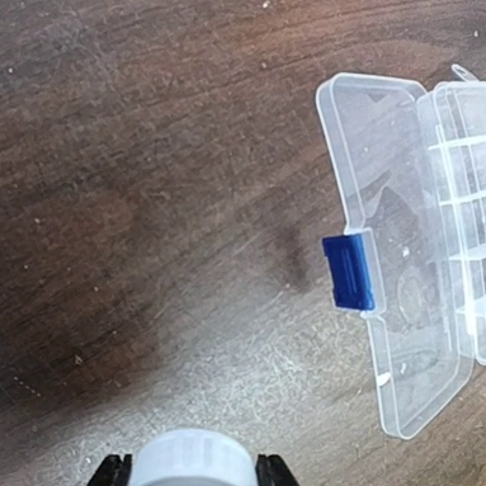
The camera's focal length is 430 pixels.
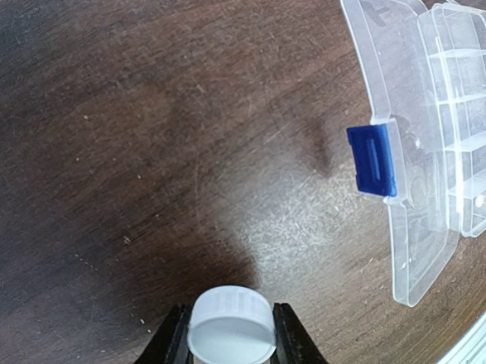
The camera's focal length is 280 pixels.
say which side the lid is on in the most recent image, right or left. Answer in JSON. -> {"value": "right"}
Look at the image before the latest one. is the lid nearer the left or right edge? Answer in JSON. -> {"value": "right"}
